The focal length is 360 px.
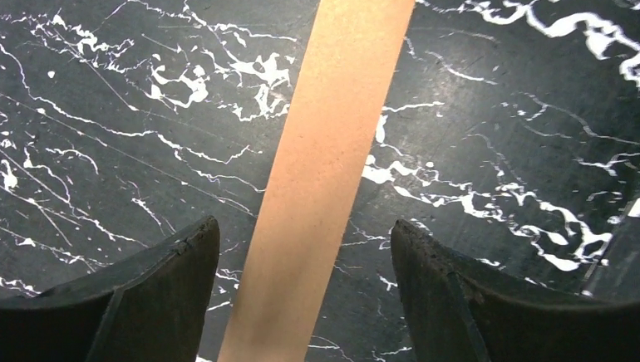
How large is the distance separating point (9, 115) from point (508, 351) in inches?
12.62

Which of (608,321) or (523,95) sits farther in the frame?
(523,95)

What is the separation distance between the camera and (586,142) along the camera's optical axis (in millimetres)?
259

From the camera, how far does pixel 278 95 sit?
0.248 m

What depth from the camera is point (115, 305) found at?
0.068 meters

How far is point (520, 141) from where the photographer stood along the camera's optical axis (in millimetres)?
257

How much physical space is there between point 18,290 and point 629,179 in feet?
1.497

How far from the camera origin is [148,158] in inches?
9.89

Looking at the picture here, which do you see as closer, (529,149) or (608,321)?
(608,321)

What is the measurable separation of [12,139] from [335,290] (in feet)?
0.840

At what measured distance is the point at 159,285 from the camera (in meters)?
0.088

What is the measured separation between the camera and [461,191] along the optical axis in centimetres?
26.0

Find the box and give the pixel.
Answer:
(331, 144)

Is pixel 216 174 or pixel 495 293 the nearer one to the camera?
pixel 495 293

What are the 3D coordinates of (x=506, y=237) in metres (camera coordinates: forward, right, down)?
(0.265, 0.136, 0.042)

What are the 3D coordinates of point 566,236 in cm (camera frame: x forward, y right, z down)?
(26.6, 18.1, 4.1)

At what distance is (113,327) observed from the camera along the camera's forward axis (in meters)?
0.068

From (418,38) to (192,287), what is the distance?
0.217m
